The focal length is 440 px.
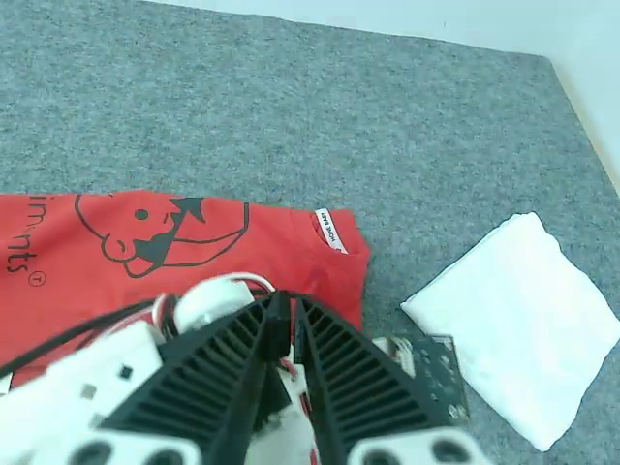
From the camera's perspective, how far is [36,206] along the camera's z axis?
341 millimetres

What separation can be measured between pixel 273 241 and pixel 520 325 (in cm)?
21.2

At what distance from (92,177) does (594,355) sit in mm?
442

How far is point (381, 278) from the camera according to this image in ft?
1.226

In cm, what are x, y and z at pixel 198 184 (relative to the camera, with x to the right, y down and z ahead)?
(-10.5, -4.2, 38.2)

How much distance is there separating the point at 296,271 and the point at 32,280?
0.193 meters

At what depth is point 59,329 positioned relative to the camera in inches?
11.97

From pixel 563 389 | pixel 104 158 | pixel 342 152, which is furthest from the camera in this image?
pixel 342 152

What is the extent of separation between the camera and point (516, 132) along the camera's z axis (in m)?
0.496

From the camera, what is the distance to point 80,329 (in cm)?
30.1

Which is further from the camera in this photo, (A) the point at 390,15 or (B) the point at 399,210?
(A) the point at 390,15

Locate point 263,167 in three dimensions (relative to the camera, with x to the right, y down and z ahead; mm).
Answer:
(-51, -61, 404)

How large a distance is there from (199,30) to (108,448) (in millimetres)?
485

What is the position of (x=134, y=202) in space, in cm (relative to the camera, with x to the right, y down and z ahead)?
(-15.1, -2.5, 36.0)

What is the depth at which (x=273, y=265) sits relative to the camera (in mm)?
359

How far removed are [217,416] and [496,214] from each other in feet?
1.321

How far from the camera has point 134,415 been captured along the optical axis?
0.268 ft

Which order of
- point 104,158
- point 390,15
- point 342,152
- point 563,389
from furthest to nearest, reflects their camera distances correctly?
point 390,15
point 342,152
point 104,158
point 563,389

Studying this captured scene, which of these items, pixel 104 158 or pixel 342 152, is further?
pixel 342 152

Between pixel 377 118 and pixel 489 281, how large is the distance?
0.205m

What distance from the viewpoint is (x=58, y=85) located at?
0.404m

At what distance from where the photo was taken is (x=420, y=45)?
0.536 meters

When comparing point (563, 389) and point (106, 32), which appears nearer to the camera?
point (563, 389)
